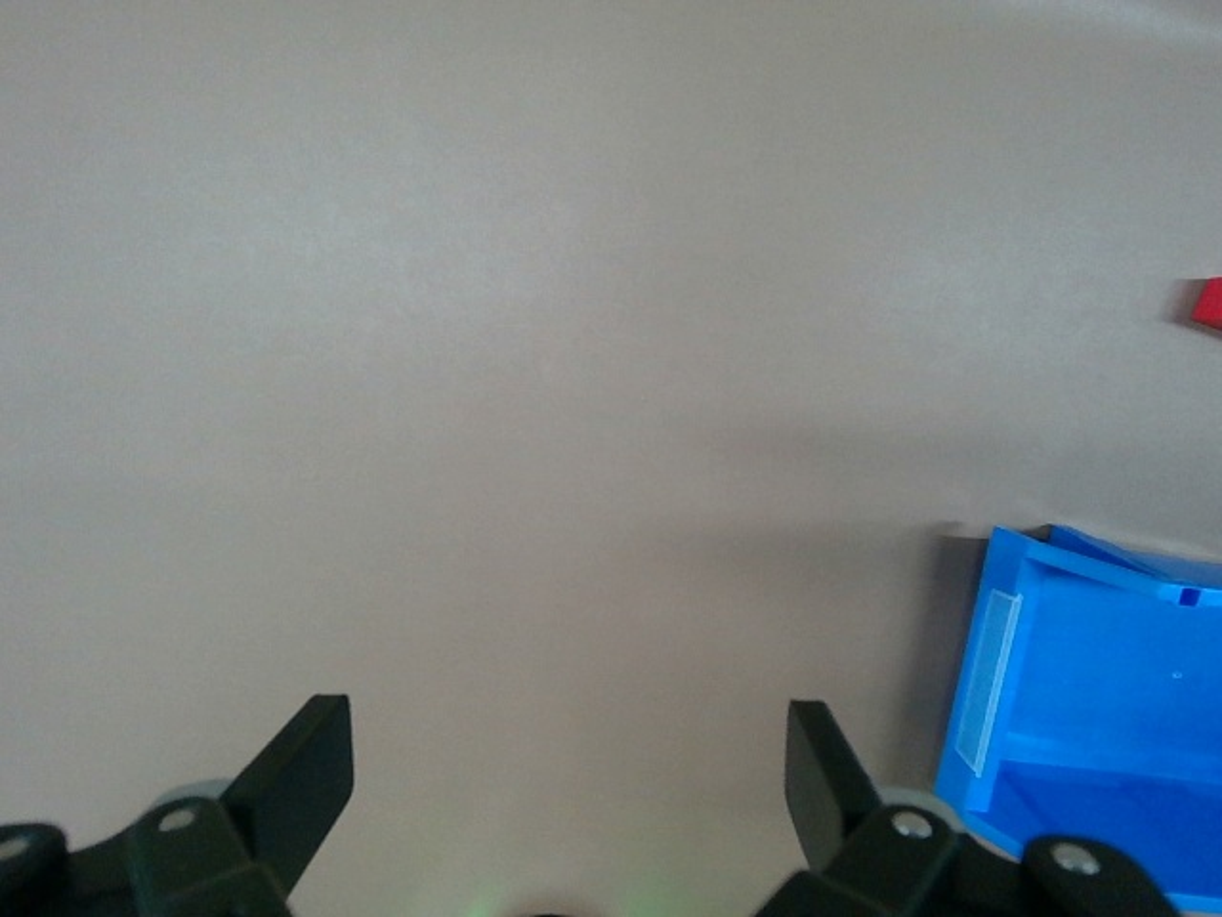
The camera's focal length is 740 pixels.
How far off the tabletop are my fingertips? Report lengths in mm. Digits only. 464
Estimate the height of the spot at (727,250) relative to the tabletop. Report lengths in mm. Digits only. 0
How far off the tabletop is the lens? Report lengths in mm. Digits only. 615
